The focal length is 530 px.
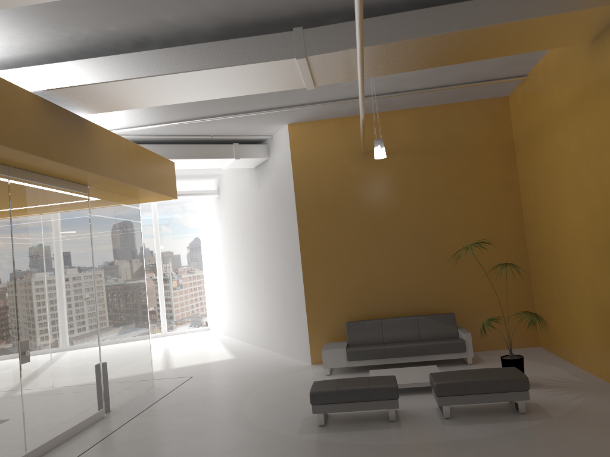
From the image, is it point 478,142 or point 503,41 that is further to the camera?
point 478,142

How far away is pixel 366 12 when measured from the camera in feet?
18.7

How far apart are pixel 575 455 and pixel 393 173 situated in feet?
19.6

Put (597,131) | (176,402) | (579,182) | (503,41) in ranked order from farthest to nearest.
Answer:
(176,402) > (579,182) > (597,131) > (503,41)

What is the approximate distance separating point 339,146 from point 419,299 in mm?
3165

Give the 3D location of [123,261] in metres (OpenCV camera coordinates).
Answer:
(-2.92, 0.53, 8.49)

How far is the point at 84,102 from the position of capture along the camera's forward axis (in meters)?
6.33

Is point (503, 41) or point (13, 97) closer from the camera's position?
point (13, 97)

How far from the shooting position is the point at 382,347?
27.9ft

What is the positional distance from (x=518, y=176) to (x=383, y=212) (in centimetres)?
246

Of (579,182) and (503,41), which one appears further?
(579,182)

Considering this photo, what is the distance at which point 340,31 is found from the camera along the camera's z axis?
547 cm

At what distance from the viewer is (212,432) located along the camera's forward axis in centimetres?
619

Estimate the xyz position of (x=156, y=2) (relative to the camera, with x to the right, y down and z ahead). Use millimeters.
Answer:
(-1422, -2171, 5074)

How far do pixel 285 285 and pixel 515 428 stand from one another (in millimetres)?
5911

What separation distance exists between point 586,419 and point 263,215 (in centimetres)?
756

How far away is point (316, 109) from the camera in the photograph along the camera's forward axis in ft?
30.1

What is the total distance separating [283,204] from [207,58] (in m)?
5.01

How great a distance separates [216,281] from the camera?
15.8 m

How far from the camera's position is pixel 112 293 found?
802 centimetres

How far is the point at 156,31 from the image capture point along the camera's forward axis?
566 centimetres

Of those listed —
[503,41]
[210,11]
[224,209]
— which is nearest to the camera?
[210,11]

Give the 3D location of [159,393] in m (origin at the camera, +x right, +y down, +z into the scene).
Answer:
(-2.36, 2.67, 8.58)
